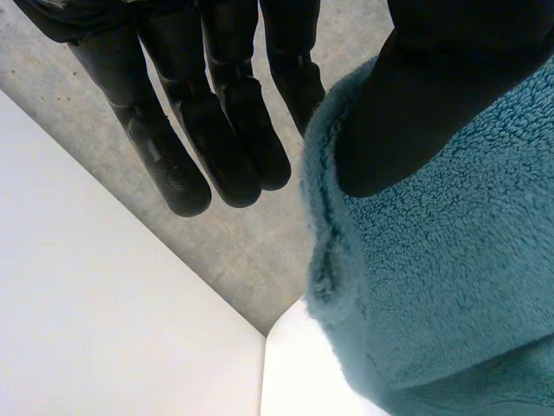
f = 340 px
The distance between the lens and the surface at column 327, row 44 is 0.568 m.
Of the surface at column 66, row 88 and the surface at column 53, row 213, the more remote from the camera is the surface at column 66, row 88.
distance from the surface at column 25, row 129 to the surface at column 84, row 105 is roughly 0.098 m
